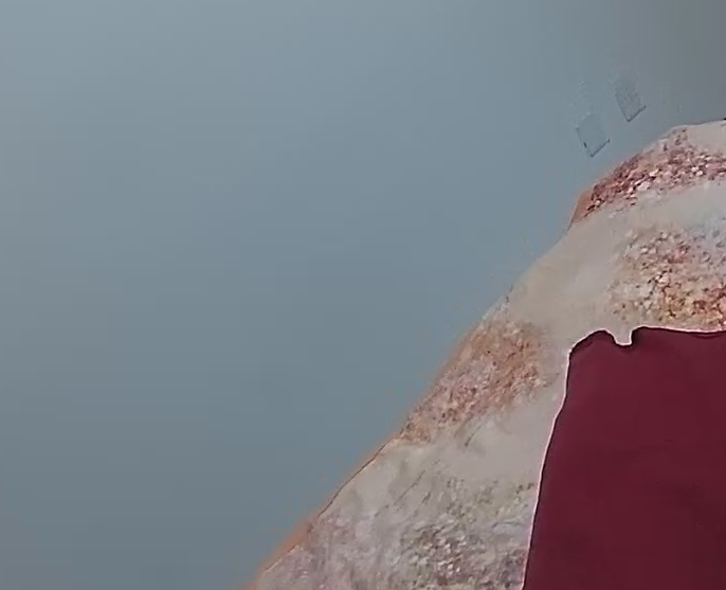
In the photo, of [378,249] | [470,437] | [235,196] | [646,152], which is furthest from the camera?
[378,249]

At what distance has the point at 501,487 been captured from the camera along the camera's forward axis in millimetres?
649

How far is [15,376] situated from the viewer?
1325 millimetres

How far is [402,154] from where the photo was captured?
1680 mm

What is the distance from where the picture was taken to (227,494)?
1578 millimetres

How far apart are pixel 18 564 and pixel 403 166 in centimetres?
112.3

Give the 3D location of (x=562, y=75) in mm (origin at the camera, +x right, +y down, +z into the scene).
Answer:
(478, -555, 1872)

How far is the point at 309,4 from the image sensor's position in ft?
4.99

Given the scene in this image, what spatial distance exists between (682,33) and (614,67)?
1.050 ft

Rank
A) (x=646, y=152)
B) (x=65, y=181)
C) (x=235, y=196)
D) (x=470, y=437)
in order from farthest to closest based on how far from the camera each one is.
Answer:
(x=235, y=196)
(x=65, y=181)
(x=646, y=152)
(x=470, y=437)

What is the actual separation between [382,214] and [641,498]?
121.6 centimetres

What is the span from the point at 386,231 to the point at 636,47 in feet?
3.03

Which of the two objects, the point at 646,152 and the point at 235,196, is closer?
the point at 646,152

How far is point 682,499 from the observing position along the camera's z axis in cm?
48.6

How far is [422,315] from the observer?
5.790ft

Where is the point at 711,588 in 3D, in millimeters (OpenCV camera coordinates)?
(213, 175, 426)

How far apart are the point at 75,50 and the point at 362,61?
0.58 m

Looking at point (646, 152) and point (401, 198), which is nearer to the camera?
point (646, 152)

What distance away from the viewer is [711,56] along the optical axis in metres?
2.15

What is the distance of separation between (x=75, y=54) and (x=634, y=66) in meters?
1.41

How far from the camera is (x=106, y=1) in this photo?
1.32 meters

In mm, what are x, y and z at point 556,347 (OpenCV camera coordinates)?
(182, 48, 732)

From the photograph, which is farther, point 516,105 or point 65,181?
point 516,105
